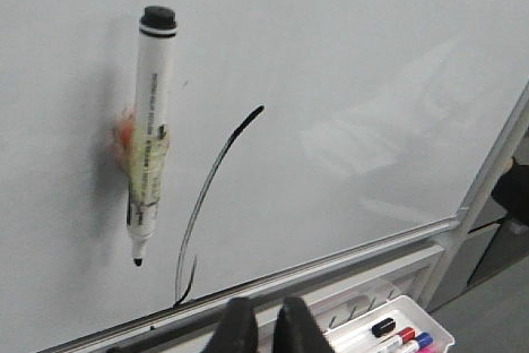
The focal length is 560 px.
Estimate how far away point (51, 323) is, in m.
0.30
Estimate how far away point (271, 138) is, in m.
0.35
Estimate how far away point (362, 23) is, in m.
0.35
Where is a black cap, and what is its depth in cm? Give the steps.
Pixel: (158, 17)
Edge pixels: (144, 16), (174, 19)
Span in pixels = √((174 - 144)² + (19 - 16)²) = 30 px
True span ≈ 1.2 cm
Distance from the camera = focal length × true span / span in pixels = 560 × 1.2 / 30 = 22.4 cm
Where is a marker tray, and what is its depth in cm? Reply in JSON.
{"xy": [401, 309], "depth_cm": 71.3}
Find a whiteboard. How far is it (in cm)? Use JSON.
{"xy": [387, 49], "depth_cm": 38.1}
